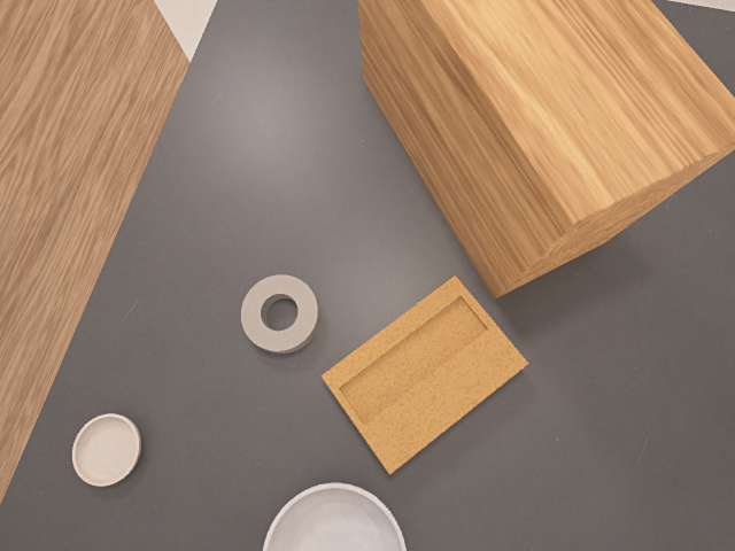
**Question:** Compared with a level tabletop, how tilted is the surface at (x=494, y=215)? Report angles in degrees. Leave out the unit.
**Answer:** 90

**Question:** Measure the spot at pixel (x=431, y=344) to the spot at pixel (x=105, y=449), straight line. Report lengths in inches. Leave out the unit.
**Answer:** 11.1

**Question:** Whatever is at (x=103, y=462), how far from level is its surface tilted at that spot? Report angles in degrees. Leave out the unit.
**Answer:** 0

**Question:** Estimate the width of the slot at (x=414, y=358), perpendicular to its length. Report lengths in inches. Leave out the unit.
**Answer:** 1.3

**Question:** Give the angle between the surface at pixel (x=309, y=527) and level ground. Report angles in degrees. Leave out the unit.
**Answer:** 0

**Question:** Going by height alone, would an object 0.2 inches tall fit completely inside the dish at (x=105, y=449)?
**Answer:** Yep.

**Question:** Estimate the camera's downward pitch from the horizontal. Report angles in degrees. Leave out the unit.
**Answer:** 75

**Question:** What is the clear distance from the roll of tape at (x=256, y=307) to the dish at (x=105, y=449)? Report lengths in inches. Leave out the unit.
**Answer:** 4.6

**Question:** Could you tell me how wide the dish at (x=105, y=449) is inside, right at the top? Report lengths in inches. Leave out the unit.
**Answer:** 2.0

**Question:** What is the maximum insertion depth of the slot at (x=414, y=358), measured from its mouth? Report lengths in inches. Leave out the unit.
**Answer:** 0.2

